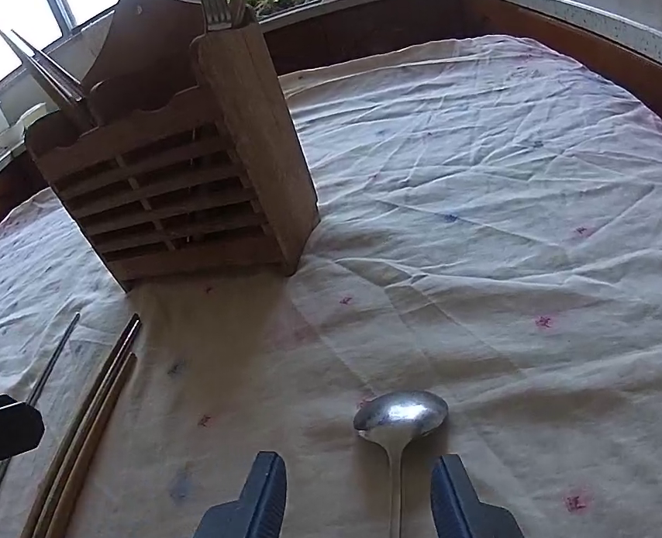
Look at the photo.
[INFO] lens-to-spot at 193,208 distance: 0.258 meters
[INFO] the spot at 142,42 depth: 0.261 meters
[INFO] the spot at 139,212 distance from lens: 0.271 meters
